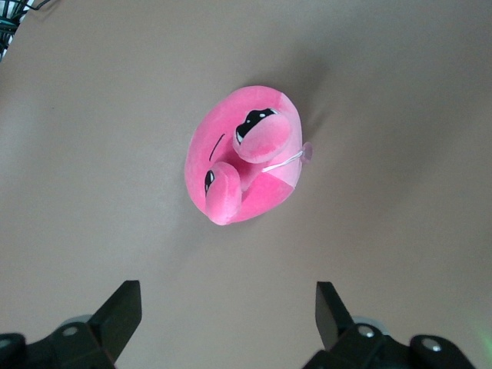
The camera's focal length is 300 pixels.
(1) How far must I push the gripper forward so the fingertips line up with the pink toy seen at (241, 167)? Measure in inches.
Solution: 5.9 inches
